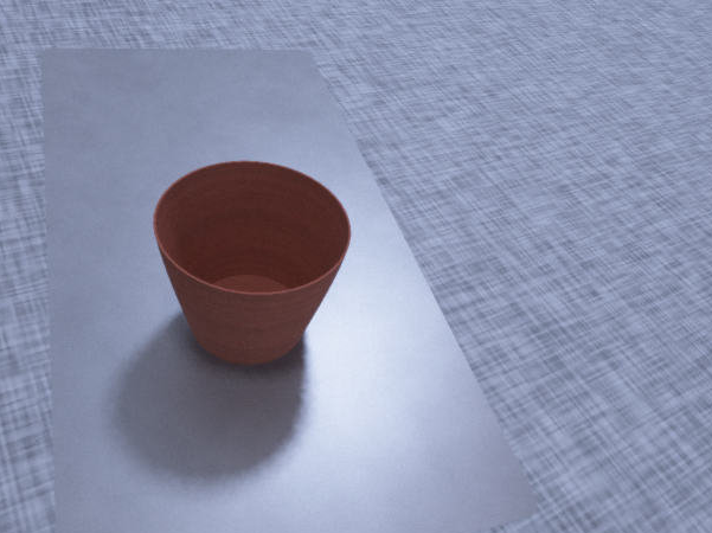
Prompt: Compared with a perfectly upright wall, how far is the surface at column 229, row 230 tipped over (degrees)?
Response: 12

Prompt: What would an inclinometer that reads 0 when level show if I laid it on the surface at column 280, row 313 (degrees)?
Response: 80

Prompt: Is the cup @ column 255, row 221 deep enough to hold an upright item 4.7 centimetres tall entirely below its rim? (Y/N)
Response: Y.

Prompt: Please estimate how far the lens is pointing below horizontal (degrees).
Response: 45

